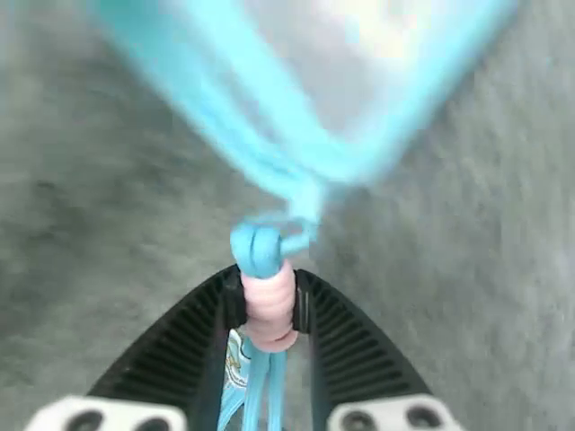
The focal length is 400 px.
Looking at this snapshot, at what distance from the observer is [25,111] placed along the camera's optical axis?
0.583 feet

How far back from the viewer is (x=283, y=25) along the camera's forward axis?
19.0 cm

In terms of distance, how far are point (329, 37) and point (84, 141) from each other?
0.400 feet

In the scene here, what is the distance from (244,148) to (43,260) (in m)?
0.10

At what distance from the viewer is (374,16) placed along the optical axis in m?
0.20

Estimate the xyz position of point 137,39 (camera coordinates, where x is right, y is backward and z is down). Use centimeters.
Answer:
(-7.1, -18.3, -8.0)

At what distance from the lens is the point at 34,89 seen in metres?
0.18

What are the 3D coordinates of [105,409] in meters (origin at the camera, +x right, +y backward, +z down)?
(-0.034, -0.072, 0.034)

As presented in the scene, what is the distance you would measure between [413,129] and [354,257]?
6.9 centimetres

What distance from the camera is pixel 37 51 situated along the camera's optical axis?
6.99 inches

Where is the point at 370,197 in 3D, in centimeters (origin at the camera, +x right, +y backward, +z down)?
(3.6, -19.6, -0.9)

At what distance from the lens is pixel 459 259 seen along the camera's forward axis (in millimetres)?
201

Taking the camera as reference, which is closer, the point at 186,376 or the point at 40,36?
the point at 186,376

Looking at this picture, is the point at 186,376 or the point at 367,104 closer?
the point at 186,376

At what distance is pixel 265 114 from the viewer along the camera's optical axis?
0.19m

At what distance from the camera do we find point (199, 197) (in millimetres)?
187

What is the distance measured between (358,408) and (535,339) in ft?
0.57

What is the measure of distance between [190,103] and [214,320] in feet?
0.38

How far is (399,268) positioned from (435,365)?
51 mm

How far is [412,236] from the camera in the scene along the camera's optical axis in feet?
0.65

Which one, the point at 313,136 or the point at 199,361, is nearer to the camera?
the point at 199,361
